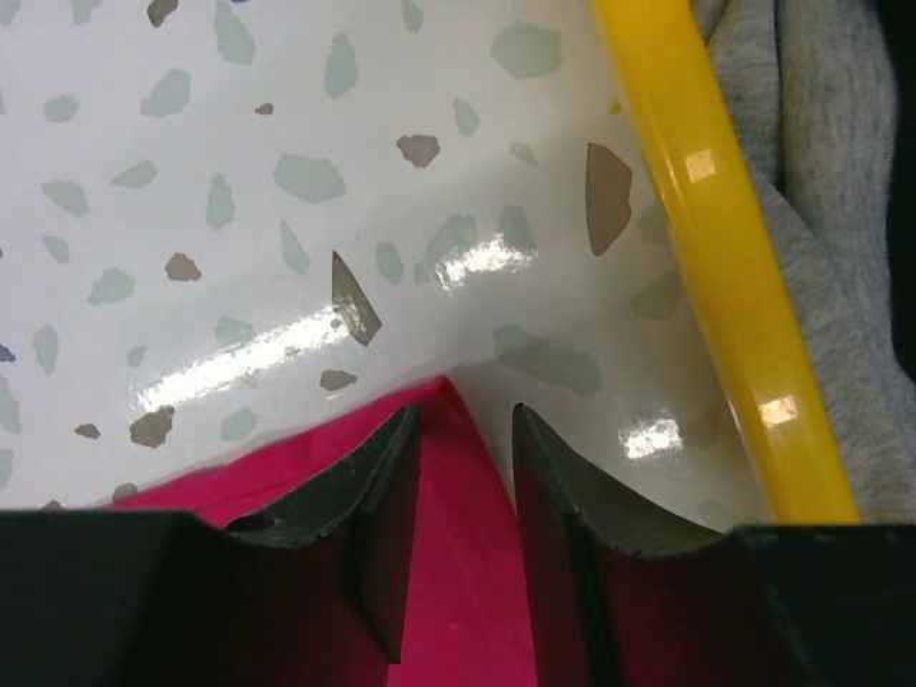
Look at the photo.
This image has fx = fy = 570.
The Euclidean distance from the gripper fingertips to the pink cloth at x=468, y=629 is seven centimetres.
